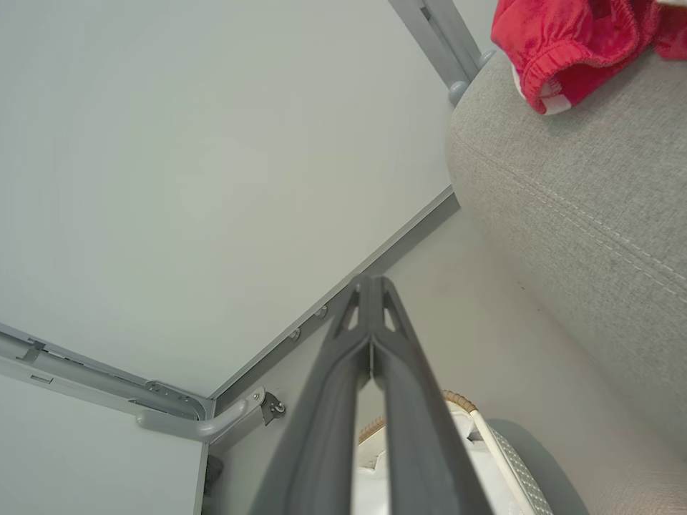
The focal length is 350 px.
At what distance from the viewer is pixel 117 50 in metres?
0.514

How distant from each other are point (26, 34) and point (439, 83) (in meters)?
0.631

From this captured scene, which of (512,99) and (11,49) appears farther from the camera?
(11,49)

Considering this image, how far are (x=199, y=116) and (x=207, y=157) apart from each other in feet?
0.230

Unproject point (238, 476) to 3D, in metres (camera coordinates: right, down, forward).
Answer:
(-0.248, 0.521, 0.833)

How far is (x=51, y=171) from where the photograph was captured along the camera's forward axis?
0.588 metres

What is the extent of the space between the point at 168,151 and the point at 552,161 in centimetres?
59.1

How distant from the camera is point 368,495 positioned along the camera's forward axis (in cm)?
47.4

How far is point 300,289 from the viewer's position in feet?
2.688

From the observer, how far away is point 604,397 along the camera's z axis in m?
0.414

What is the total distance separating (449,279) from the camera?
69.5cm

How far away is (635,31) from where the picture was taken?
0.605ft

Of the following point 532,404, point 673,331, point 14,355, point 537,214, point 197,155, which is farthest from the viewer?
point 14,355

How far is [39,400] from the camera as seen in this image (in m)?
0.661

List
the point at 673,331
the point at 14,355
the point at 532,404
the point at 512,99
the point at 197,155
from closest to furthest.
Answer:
the point at 673,331 → the point at 512,99 → the point at 532,404 → the point at 197,155 → the point at 14,355

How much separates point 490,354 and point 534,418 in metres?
0.114

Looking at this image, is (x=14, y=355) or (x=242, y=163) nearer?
(x=242, y=163)

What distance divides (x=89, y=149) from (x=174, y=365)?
1.766 feet

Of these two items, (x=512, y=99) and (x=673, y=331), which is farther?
(x=512, y=99)

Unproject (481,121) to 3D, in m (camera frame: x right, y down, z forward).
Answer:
(0.129, -0.127, 0.321)

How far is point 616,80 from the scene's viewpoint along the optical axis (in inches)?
8.23

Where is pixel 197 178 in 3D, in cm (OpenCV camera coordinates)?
(-26.3, -14.2, 64.0)

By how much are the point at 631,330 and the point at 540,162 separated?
0.126m
